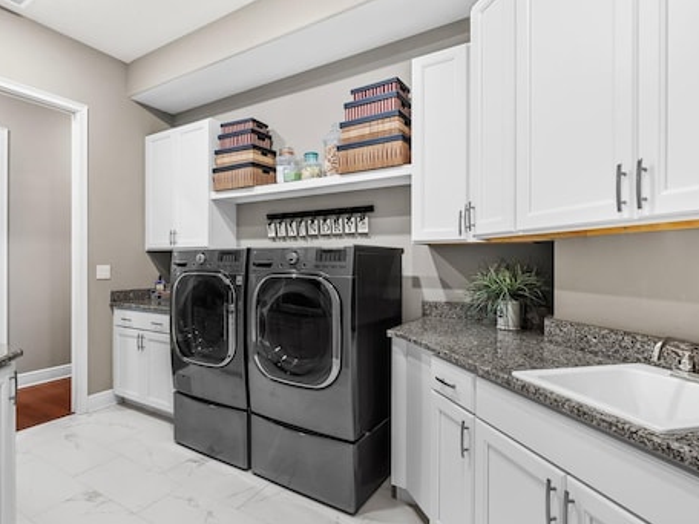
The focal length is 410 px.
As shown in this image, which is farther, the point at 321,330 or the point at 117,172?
the point at 117,172

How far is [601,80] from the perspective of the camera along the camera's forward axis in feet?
4.55

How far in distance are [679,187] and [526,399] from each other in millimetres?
696

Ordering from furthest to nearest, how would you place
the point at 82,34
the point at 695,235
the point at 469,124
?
the point at 82,34 → the point at 469,124 → the point at 695,235

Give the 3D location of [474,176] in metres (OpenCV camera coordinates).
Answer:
(0.57, -0.39, 2.01)

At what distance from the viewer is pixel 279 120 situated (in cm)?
313

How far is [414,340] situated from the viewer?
1.84m

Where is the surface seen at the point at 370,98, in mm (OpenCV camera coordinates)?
(103, -941, 2428)

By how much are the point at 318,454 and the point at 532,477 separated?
117 centimetres

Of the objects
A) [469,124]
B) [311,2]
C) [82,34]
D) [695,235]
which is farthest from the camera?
[82,34]

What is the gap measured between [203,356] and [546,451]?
77.7 inches

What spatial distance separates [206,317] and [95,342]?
4.38 ft

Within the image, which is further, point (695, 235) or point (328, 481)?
point (328, 481)

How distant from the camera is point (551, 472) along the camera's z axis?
117 centimetres

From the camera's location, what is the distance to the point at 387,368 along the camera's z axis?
233 cm

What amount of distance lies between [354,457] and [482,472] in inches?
29.0

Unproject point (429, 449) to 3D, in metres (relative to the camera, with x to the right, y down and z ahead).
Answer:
(0.33, 0.81, 1.84)

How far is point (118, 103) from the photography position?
330 centimetres

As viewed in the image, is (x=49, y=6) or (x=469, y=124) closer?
(x=469, y=124)

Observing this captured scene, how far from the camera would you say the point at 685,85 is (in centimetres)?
118

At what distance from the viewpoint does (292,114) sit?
3.09m

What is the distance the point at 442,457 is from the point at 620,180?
1.19m

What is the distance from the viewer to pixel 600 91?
1.39 m
